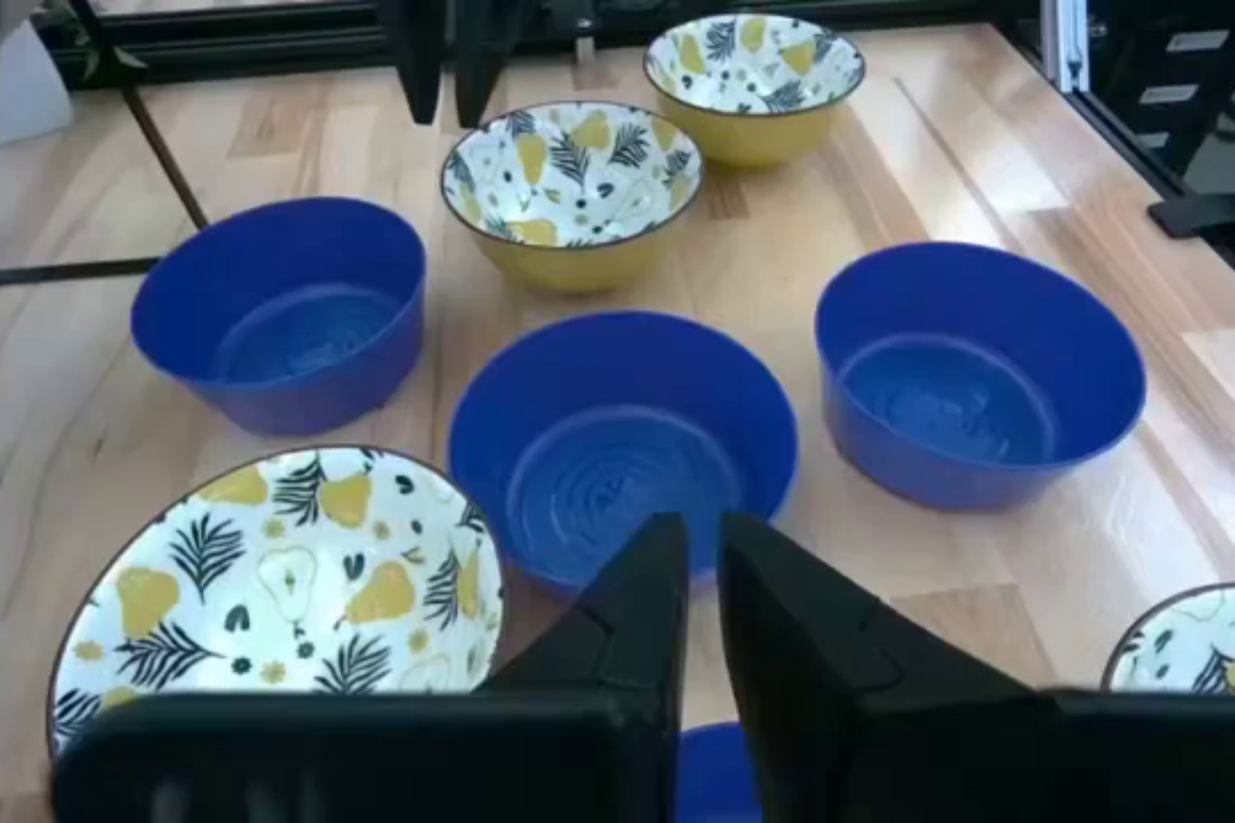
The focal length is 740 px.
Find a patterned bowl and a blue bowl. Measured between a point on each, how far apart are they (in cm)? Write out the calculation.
Patterned bowl: pixel (305, 581), depth ~ 26.1 cm
Blue bowl: pixel (982, 380), depth ~ 33.7 cm
Offset in the image plane ~ 28.5 cm
Depth offset = 33.7 - 26.1 = 7.6 cm
Total distance = sqrt(offset in the image plane**2 + depth offset**2) = sqrt(28.5**2 + 7.6**2) = 29.5 cm
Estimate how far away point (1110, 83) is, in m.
0.615
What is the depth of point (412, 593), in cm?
26.0
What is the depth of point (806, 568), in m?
0.084
